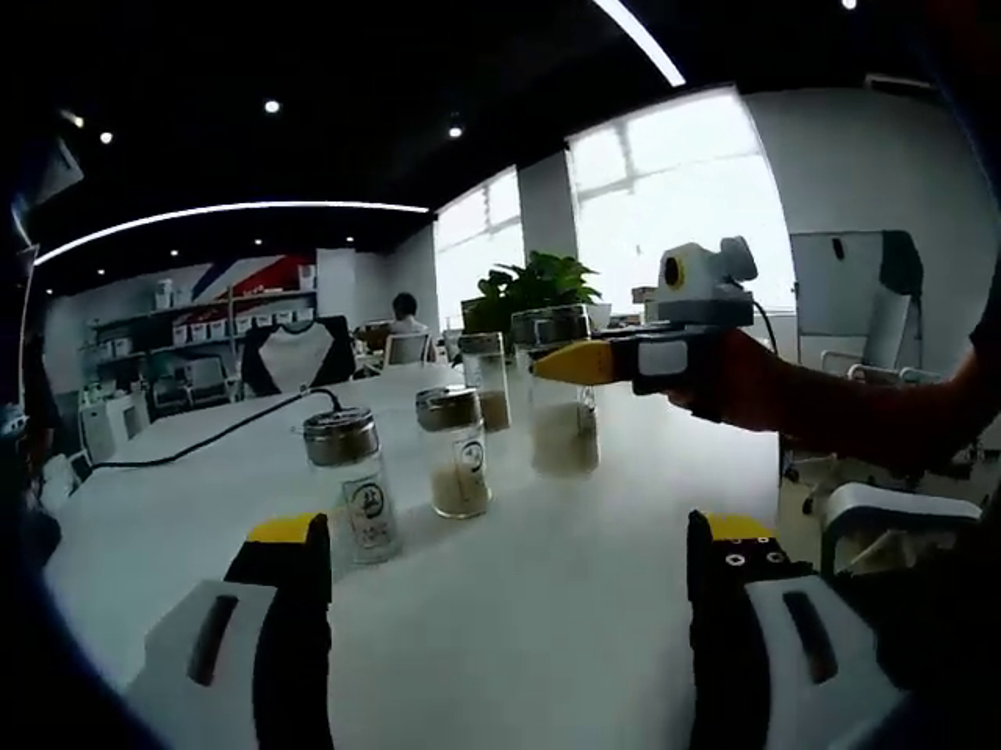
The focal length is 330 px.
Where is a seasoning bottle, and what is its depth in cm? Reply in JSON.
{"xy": [449, 414], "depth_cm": 20.6}
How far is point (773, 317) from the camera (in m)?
1.635
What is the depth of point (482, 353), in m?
0.397
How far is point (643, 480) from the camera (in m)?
0.240
